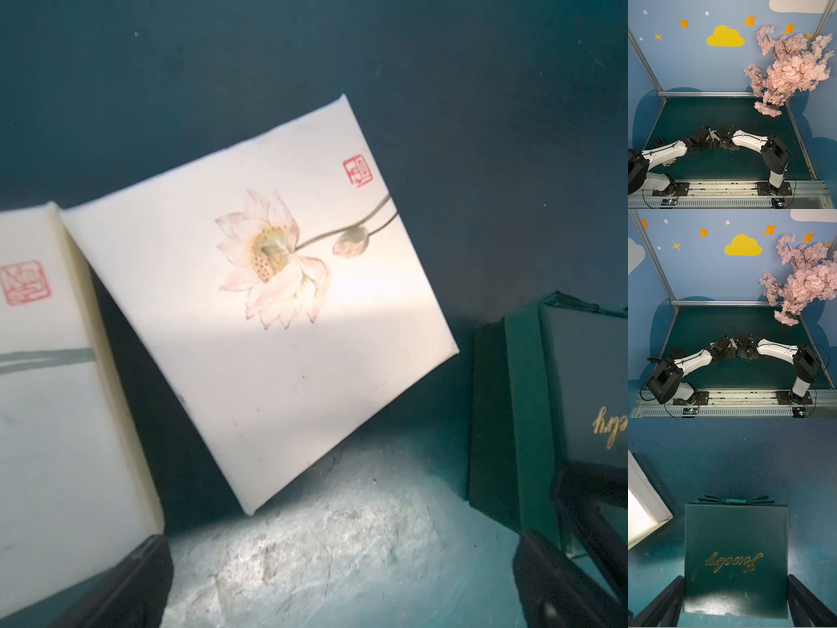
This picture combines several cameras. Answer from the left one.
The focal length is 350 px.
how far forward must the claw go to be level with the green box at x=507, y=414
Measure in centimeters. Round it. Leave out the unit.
5
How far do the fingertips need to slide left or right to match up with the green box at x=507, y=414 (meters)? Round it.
right: 0.07
